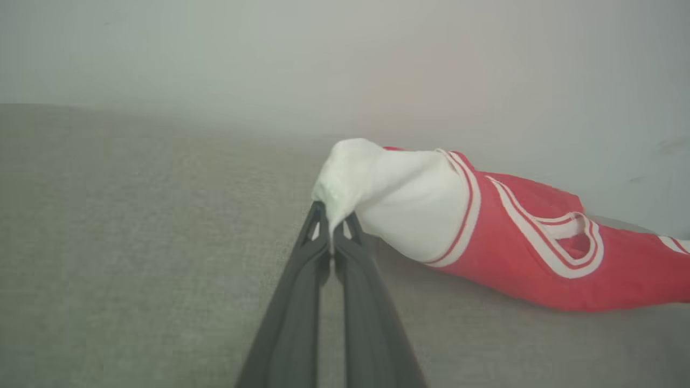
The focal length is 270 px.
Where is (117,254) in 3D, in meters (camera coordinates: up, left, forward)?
(-0.047, 0.154, 0.174)

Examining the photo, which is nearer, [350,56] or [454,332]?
[454,332]

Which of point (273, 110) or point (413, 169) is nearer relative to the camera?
point (413, 169)

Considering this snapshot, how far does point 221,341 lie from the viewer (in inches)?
6.04

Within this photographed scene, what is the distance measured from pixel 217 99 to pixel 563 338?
20.73 inches

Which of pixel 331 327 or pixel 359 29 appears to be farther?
pixel 359 29

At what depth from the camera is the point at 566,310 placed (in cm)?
24.2

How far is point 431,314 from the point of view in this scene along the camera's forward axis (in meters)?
0.205

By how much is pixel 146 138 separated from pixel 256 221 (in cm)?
17.1

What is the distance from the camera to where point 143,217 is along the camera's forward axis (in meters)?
0.201

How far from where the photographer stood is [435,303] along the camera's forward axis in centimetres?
21.3

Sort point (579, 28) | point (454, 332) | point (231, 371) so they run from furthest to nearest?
point (579, 28) → point (454, 332) → point (231, 371)

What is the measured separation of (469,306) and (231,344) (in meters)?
0.186

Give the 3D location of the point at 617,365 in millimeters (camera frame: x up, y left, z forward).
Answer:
(-163, -249, 216)

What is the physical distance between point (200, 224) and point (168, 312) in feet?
0.237

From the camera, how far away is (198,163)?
271mm

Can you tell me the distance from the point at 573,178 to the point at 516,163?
0.150 metres

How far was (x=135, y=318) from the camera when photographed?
0.150 meters

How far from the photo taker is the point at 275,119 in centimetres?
44.6

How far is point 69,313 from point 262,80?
1.159 ft

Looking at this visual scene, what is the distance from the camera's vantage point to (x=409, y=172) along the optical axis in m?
0.144

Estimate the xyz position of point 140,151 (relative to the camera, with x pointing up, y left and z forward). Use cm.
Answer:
(3.5, 20.5, 26.2)

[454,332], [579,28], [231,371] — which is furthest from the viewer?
[579,28]
